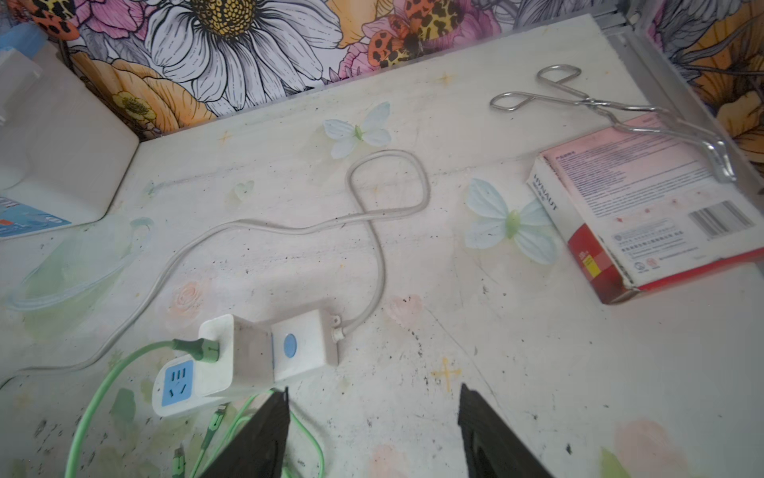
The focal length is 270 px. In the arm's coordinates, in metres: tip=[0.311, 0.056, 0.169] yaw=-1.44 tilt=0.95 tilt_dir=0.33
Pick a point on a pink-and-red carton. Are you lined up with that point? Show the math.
Pink-and-red carton: at (645, 207)
Where the gripper would land if lowered vertically: (426, 396)
Offset right in the picture ~ 0.189 m
Offset up in the picture ~ 0.129 m
Picture right, in the arm's axes = (cos(yaw), sin(yaw)) = (cos(-1.44), sin(-1.44)) = (0.130, -0.991)
Picture up, in the arm's axes = (-sin(yaw), cos(yaw)) = (0.991, 0.130)
Move = offset right * picture right + offset up * picture up = 0.189 * (0.130, -0.991) + 0.129 * (0.991, 0.130) = (0.152, -0.171) m
New position = tip + move = (0.311, 0.056) + (0.152, -0.171) = (0.463, -0.115) m
Distance to move = sqrt(0.152**2 + (-0.171)**2) = 0.229 m
Lined up (within 0.02 m)? 0.229 >= 0.02, so no
